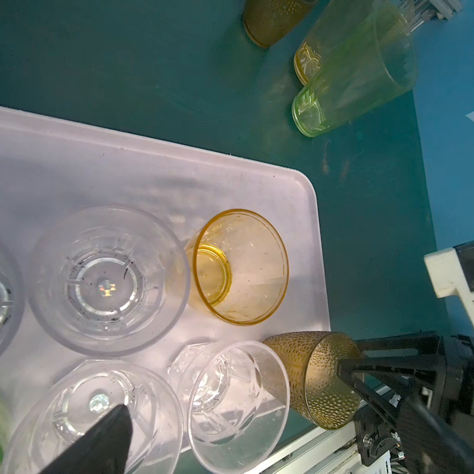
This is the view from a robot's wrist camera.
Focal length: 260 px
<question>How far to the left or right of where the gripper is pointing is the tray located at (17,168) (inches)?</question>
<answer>left: 7.1in</answer>
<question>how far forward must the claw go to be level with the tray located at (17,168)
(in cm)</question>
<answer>14.7cm</answer>
